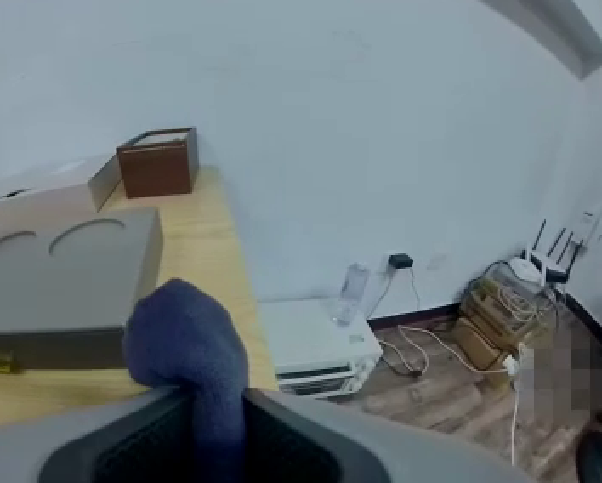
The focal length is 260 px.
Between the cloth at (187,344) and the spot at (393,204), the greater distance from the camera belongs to the spot at (393,204).
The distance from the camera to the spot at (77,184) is 30.5 centimetres.
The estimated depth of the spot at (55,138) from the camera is 42.0 centimetres.
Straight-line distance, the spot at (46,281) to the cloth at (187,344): 16.1 centimetres.
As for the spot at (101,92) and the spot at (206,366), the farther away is the spot at (101,92).
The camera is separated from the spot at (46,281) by 13.7 centimetres.
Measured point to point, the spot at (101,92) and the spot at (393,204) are 87.9 centimetres apart.
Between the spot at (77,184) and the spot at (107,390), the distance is 35.2 centimetres.
